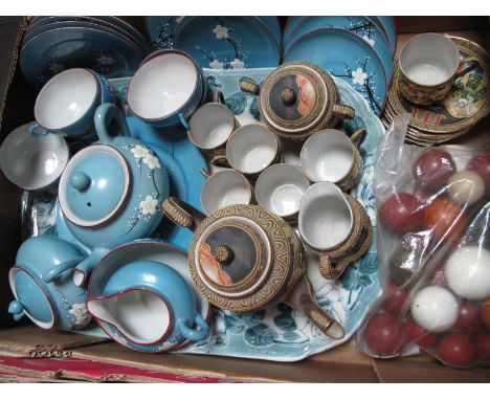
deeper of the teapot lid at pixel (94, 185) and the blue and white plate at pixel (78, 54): The blue and white plate.
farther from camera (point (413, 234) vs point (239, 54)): Point (239, 54).
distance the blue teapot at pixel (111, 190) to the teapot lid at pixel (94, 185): 0.02 metres.
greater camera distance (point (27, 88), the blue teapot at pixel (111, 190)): Point (27, 88).
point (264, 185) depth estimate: 0.85 metres.
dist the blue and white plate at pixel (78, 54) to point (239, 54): 0.21 metres.
